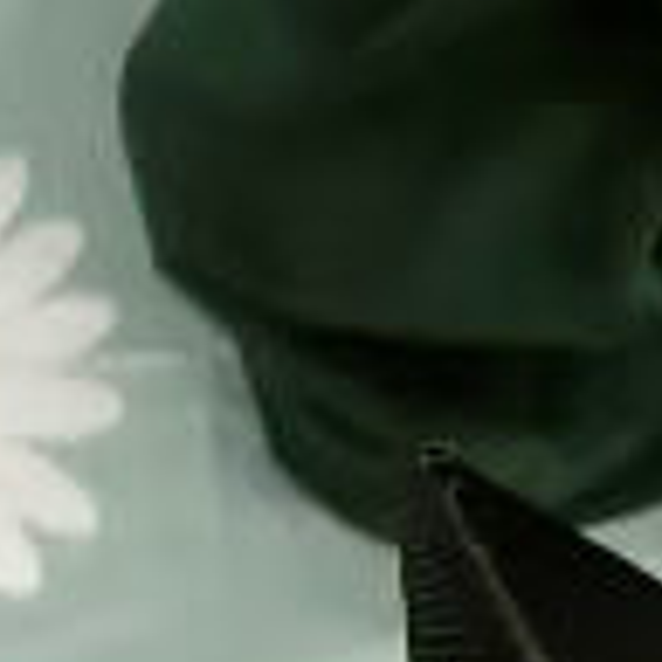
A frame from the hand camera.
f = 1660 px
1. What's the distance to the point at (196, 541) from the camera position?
About 38 centimetres
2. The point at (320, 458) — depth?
About 38 centimetres
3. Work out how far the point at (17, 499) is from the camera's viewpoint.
About 36 centimetres
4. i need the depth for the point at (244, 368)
About 38 centimetres
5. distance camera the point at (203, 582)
About 38 centimetres
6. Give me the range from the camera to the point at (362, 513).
About 39 centimetres
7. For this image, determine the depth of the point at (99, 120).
About 37 centimetres
